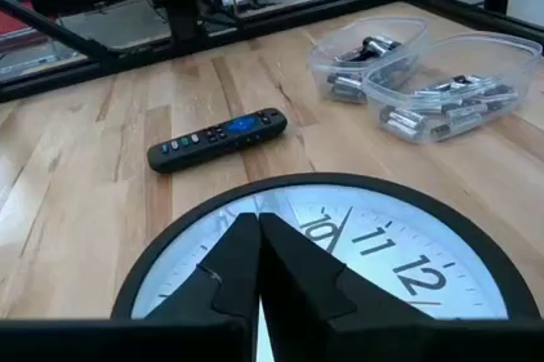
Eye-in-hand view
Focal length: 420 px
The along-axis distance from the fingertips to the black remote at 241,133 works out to 289mm.
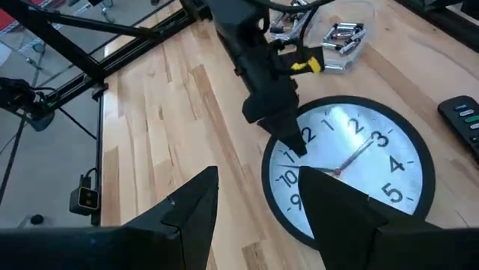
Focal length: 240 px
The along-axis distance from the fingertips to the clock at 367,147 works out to 183mm.
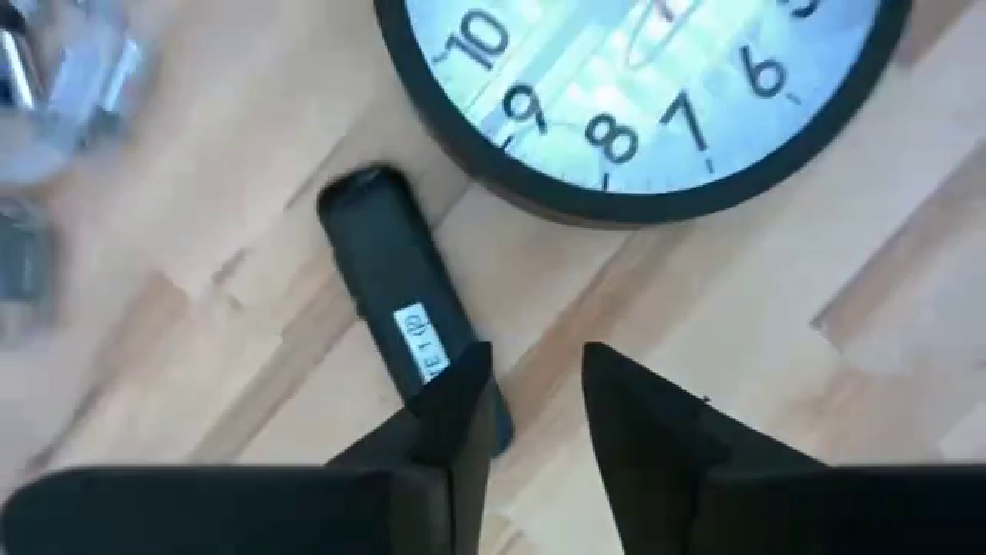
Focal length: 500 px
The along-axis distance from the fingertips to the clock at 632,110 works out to 127mm.
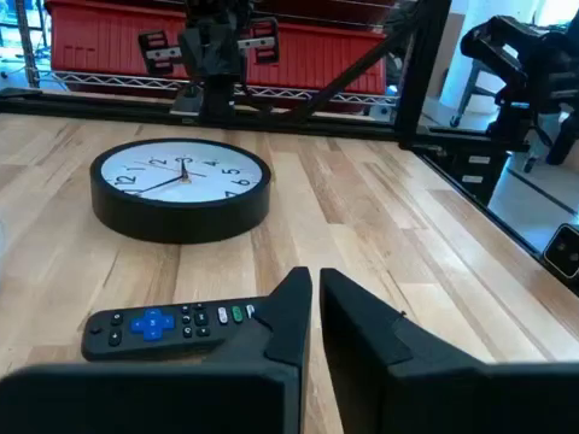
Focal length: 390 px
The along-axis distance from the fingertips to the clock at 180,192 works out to 321mm.
